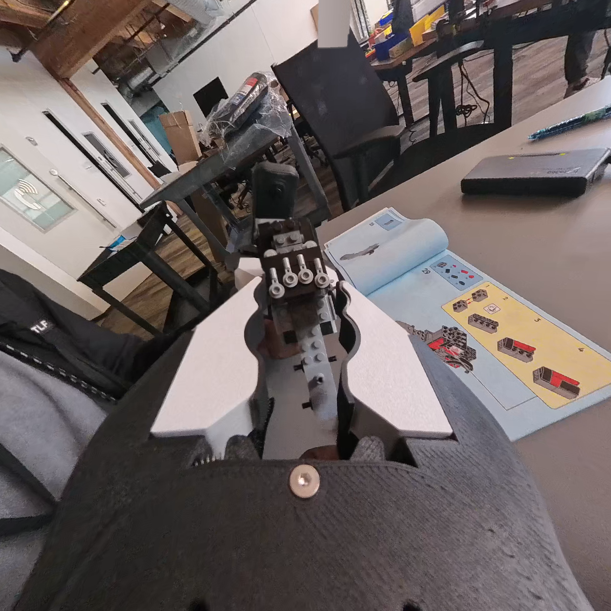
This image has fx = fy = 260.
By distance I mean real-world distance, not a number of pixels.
Input: What's the straight distance from point 494,129 over to point 62,333?
Output: ~137.9 cm
Input: What's the distance from my viewpoint to point 534,215?
Output: I'd say 28.8 cm.
Input: So how far away from us is point 94,105 in this picture?
Output: That's 468.5 cm.
Input: When you look at this picture and think about how far things are from the camera, which would you say is nearer, point 310,256 or point 62,333?
Output: Going with point 310,256.
Input: How far away from the viewer does point 362,274 sit?
Output: 31.6 cm, roughly.
Input: checking depth order, point 494,129 or point 396,101 nearer the camera?
Output: Point 494,129 is in front.
Input: Distance of point 94,105 relative to point 534,215?
Output: approx 699.4 cm
